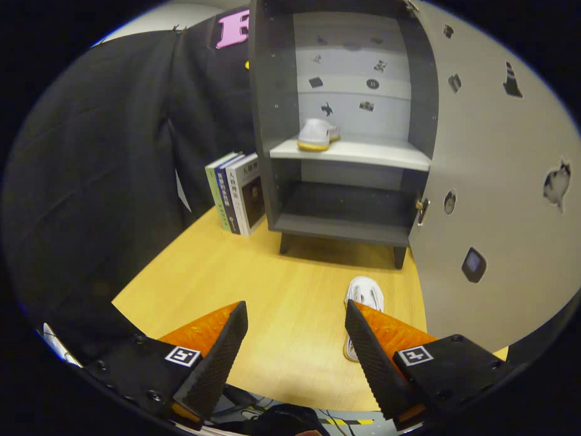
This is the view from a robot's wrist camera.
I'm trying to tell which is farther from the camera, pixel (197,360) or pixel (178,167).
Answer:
pixel (178,167)
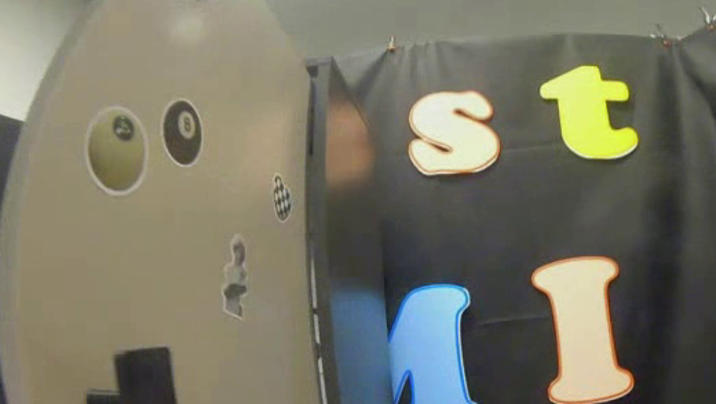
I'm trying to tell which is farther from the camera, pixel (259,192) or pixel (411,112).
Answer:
pixel (411,112)
